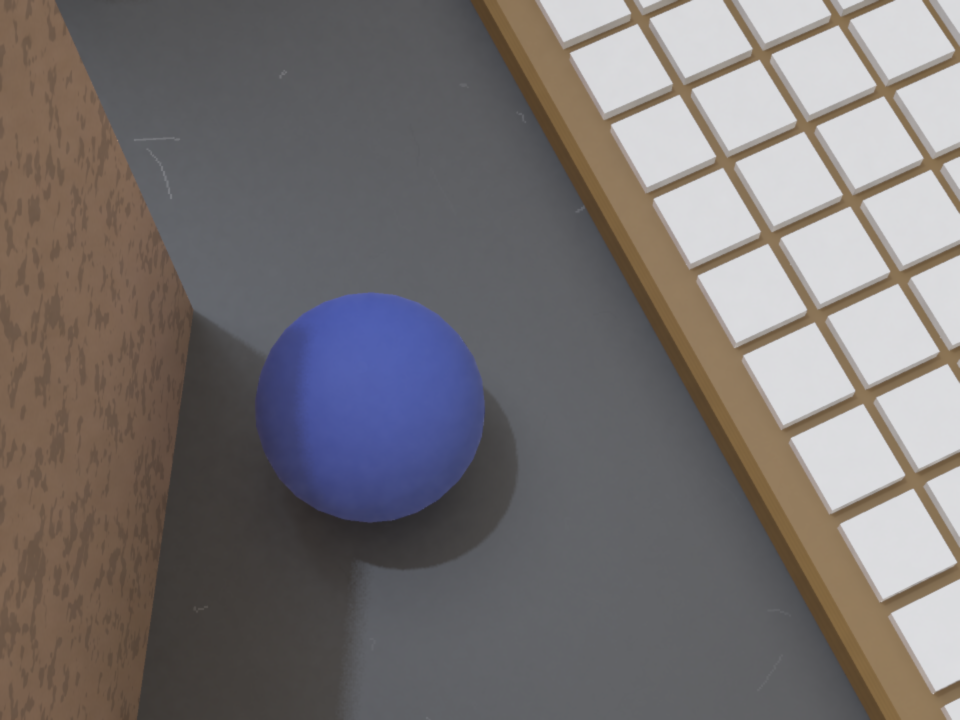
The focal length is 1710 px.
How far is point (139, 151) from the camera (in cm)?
37.4
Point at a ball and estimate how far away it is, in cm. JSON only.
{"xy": [370, 407], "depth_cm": 30.7}
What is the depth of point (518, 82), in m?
0.374
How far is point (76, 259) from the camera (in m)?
0.269
